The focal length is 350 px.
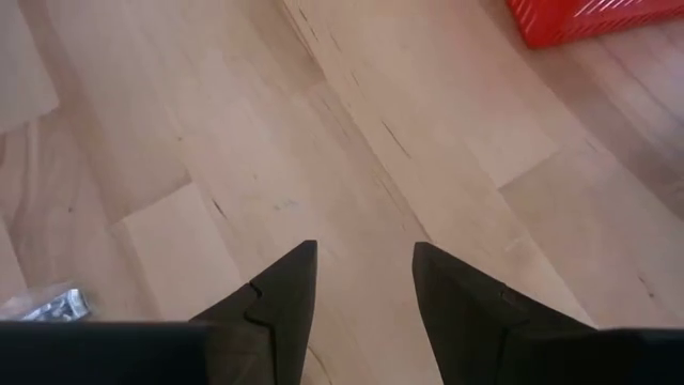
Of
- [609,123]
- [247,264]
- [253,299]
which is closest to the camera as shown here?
[253,299]

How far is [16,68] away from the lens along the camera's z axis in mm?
201

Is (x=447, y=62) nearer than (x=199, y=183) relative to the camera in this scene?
No

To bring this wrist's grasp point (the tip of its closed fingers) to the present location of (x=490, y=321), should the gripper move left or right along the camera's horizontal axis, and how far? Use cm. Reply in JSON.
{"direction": "right", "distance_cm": 1.7}

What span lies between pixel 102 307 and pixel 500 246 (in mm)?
201

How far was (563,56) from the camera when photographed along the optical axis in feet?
0.689

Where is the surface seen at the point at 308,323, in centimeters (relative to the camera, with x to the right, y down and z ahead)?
(-0.8, 3.3, 9.1)

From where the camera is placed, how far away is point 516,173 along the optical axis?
189 millimetres

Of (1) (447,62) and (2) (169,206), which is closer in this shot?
(2) (169,206)

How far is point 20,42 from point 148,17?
75 millimetres

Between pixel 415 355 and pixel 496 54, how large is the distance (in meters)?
0.178

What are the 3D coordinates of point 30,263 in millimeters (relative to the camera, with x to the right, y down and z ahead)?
(-155, 34, 172)

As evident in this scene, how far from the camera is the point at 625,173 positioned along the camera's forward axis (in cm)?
19.0

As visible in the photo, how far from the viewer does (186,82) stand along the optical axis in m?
0.200

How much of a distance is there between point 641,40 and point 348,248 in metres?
0.224

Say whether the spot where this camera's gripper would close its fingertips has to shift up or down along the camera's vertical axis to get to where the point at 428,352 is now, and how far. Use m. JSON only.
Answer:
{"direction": "down", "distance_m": 0.056}

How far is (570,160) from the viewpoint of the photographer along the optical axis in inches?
7.54

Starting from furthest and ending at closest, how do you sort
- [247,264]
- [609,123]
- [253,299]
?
[609,123] → [247,264] → [253,299]

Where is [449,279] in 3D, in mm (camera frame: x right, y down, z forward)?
(25, 19, 79)

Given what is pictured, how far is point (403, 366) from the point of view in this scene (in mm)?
162

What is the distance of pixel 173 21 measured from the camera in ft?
0.694

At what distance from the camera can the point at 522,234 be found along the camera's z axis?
18.0 centimetres

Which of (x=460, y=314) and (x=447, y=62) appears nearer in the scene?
(x=460, y=314)

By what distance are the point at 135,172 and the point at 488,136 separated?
19.5cm

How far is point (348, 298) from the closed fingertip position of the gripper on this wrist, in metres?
0.069

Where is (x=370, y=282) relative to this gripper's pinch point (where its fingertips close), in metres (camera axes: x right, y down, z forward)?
(0.004, 0.024, 0.063)
